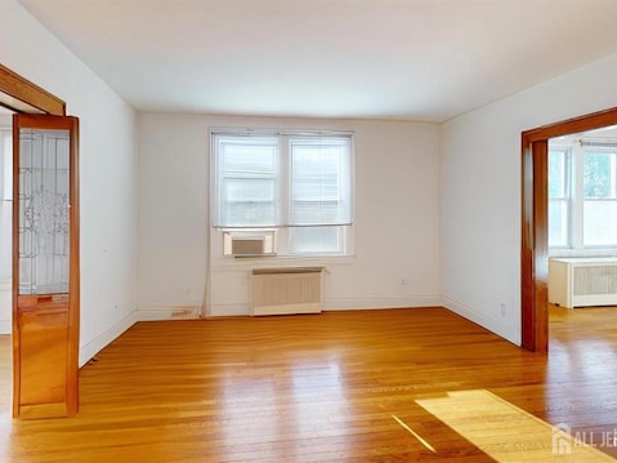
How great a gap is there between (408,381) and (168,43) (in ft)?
10.4

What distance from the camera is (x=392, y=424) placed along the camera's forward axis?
2311mm

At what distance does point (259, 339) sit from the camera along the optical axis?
378cm

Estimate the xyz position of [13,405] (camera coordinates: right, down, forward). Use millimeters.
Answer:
(-1923, 1133, 2143)

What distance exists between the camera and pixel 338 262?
4947 mm

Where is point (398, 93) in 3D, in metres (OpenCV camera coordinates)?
(0.91, -1.43, 3.79)

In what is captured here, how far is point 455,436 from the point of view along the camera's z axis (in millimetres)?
2231

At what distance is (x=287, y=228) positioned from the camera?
15.7ft

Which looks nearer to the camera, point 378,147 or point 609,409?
point 609,409

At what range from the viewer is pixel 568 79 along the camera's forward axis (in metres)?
3.31

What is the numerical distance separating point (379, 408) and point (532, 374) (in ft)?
4.95

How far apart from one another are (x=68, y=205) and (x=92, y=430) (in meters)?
1.43

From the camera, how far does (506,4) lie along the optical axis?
2167 millimetres

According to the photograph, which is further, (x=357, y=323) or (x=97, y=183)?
(x=357, y=323)

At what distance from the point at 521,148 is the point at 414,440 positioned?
9.89 ft

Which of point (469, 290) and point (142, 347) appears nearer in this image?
point (142, 347)

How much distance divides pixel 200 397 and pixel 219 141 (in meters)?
3.14

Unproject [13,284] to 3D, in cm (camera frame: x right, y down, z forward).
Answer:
(-188, 34, 209)

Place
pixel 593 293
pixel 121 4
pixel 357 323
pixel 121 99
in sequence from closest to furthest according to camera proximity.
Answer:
pixel 121 4 < pixel 121 99 < pixel 357 323 < pixel 593 293

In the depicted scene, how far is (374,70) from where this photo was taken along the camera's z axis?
3.13m

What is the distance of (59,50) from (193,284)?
2888mm

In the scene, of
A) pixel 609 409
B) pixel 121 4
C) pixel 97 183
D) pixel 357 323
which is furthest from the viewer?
pixel 357 323

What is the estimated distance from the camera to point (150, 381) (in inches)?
108
